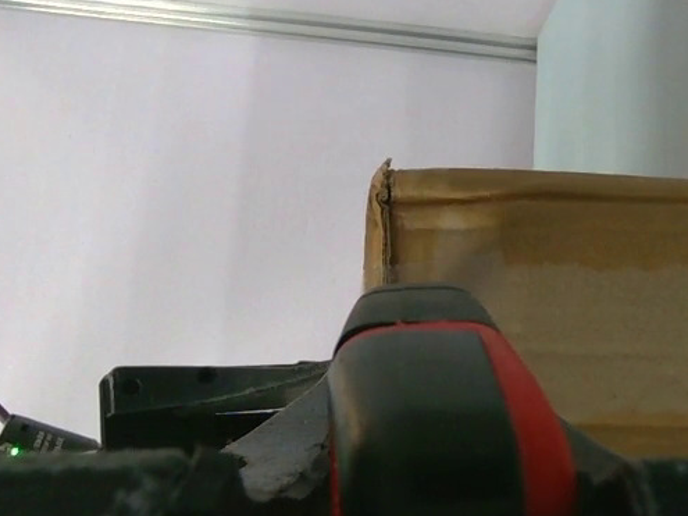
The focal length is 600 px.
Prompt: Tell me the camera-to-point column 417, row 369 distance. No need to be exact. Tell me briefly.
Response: Around 7 cm.

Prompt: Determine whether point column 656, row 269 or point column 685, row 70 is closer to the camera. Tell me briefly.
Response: Point column 656, row 269.

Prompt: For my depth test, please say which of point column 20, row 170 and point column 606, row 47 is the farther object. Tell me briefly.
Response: Point column 20, row 170 is the farther one.

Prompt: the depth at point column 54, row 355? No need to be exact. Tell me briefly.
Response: Around 91 cm.

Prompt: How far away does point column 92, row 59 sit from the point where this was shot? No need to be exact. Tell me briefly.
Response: Close to 100 cm.

